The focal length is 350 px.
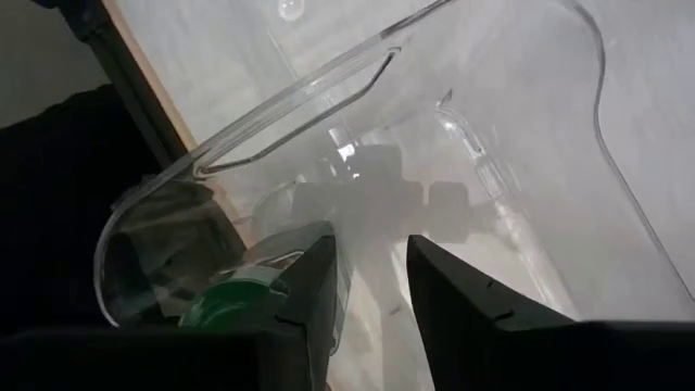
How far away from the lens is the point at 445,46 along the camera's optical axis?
0.201 m

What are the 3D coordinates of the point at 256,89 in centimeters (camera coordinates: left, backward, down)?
(5.2, -21.0, -6.3)

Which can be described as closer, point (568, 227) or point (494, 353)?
point (494, 353)

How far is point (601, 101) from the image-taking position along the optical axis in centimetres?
20.1

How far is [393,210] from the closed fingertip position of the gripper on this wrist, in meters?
0.103

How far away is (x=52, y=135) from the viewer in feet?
0.781

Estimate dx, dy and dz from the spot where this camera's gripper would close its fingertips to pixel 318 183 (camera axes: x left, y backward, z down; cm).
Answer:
(2.6, -10.2, -2.6)

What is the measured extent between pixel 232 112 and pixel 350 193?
0.086 meters

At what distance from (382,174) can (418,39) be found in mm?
80

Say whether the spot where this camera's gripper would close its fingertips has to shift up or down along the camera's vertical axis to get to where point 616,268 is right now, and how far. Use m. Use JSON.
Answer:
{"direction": "down", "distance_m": 0.026}

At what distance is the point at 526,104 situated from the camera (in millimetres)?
204

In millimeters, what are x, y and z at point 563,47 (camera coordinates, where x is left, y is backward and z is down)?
(-125, -200, -84)

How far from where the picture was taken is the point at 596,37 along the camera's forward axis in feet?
0.649

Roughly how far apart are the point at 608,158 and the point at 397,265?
5.43 inches

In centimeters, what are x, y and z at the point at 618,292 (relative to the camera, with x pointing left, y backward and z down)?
(-16.6, -21.1, 5.9)

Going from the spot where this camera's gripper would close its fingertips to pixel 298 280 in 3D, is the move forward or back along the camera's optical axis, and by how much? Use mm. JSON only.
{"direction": "back", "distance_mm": 35}

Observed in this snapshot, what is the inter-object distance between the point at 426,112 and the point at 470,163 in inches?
1.55

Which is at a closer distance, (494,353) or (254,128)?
(494,353)

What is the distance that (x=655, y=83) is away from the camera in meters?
0.198

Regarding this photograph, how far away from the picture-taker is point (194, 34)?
8.26 inches

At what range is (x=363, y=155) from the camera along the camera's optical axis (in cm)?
20.8

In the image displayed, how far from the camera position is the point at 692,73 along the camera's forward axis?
194mm

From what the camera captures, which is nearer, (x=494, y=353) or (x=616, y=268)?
(x=494, y=353)

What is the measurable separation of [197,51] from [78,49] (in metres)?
0.085

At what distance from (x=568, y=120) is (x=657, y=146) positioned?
5.3 cm
